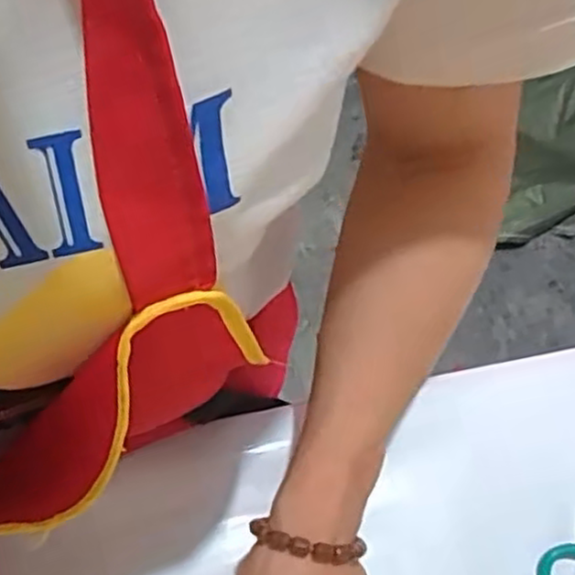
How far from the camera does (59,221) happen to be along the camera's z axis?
0.172 meters

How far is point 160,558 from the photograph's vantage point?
1.246ft

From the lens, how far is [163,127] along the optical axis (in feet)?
0.538

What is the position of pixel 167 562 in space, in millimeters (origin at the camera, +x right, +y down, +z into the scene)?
(-68, 157, 379)

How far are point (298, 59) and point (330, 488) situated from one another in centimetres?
19.7

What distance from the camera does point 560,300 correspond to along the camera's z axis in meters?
1.526

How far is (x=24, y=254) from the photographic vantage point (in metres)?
0.172

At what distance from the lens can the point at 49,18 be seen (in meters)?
0.158

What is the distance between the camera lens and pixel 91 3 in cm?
15.6

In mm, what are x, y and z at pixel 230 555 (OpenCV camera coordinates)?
(-32, 152, 383)

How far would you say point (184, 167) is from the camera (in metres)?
0.169

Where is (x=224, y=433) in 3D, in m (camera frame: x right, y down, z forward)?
(-0.038, 0.088, 0.410)

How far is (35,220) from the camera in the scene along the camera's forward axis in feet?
0.560
